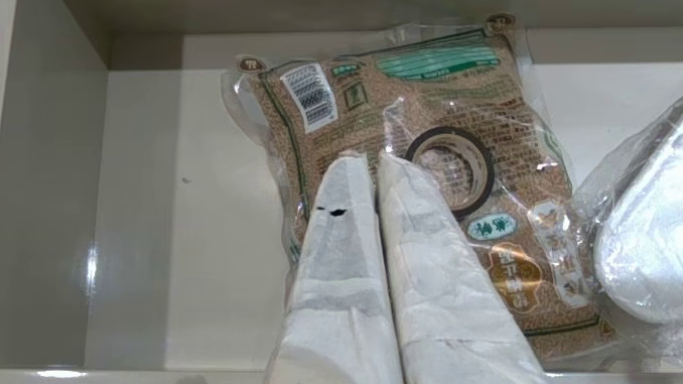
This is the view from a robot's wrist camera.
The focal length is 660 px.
[request] What depth would a depth sensor at the camera report for the tape roll at pixel (451, 170) in millimetres? Leave out the unit.
[reply] 457
[request] Estimate the camera's range to point (188, 2). (in millimetres) Leave out the unit.
[reply] 490
[request] What is the depth value of point (205, 179) in millimetres? Leave out the unit.
[reply] 512
